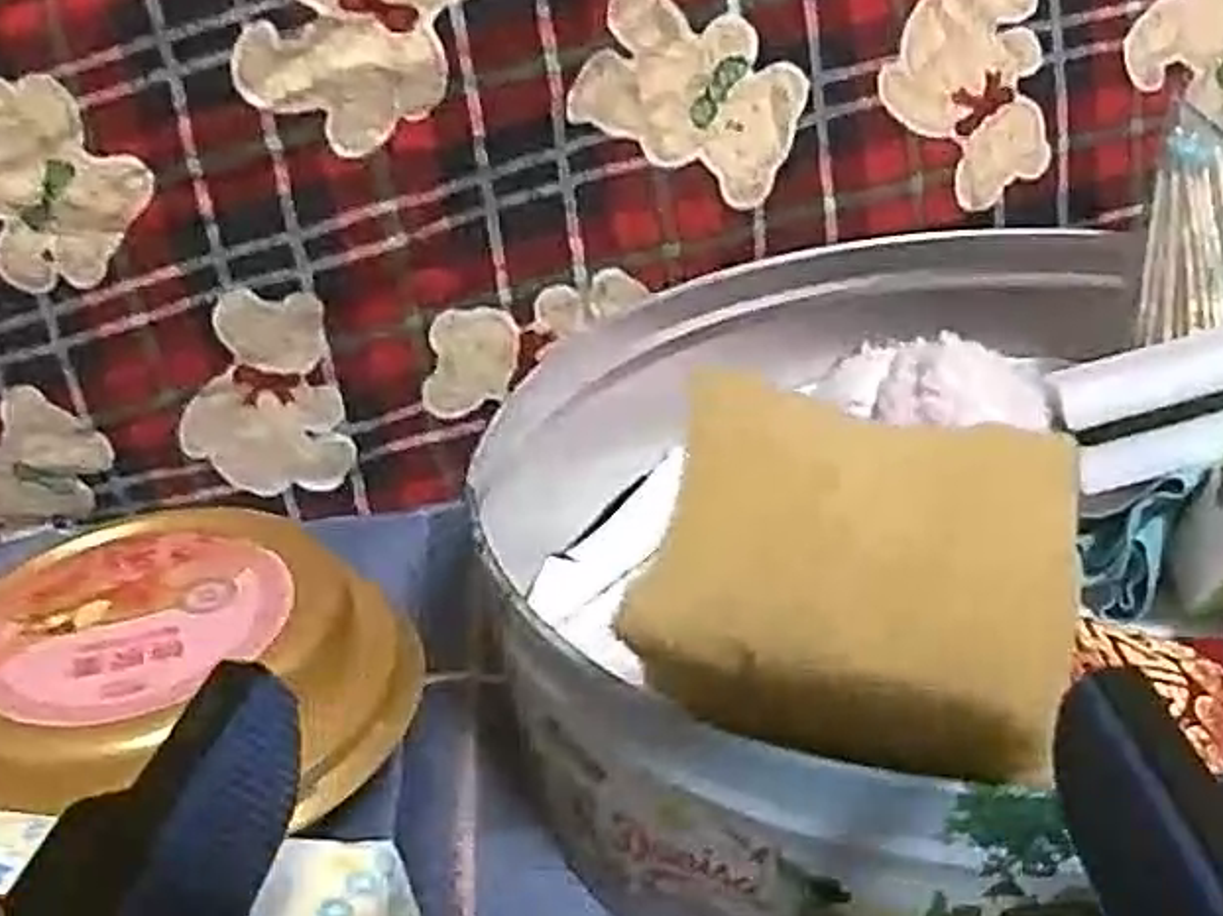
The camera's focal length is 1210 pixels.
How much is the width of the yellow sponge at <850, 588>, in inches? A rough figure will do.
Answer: Approximately 2in
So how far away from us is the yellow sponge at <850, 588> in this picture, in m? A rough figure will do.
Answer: Approximately 0.15m
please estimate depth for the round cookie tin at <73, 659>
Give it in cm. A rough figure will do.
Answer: Approximately 22cm
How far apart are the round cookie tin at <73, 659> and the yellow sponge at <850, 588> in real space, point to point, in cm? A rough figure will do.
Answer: Approximately 17cm
